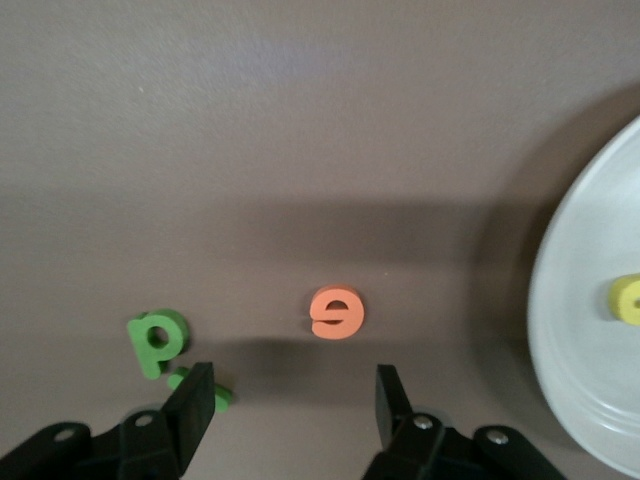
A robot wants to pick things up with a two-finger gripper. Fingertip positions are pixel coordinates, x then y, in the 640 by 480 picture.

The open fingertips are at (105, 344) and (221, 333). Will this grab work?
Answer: Yes

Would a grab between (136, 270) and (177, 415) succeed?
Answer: Yes

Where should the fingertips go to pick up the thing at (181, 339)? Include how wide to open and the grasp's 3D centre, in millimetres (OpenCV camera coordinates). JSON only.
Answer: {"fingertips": [[117, 349], [212, 341]], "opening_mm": 47, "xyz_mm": [-77, 51, 188]}

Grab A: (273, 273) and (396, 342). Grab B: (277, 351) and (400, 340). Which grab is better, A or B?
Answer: A

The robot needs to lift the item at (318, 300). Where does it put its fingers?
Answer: [[288, 316], [384, 302]]

